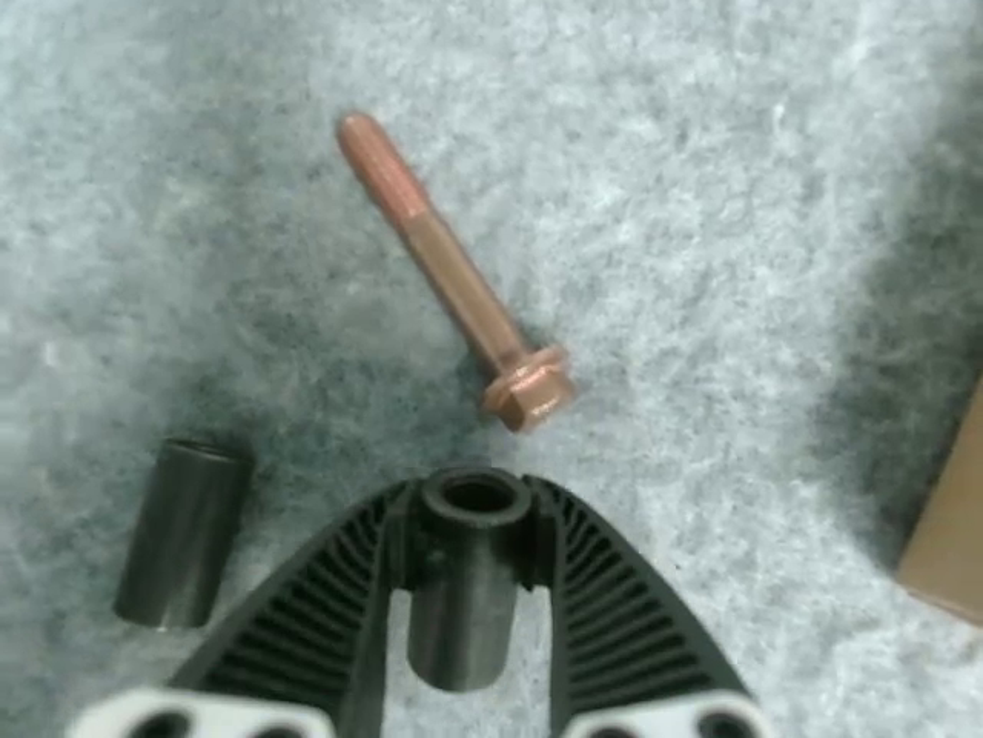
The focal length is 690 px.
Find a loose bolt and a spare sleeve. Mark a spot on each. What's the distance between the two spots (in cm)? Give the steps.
Loose bolt: pixel (446, 269), depth ≈ 13.7 cm
Spare sleeve: pixel (185, 534), depth ≈ 13.1 cm
Gap in the image plane ≈ 7.0 cm
Depth gap = 13.7 - 13.1 = 0.6 cm
Straight-line distance = √(gap in the image plane² + depth gap²) = √(7.0² + 0.6²) = 7.0 cm
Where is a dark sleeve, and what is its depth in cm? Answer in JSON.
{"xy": [461, 598], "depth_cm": 10.9}
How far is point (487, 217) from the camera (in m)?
0.14
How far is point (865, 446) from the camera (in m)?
0.13
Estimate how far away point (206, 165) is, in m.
0.15
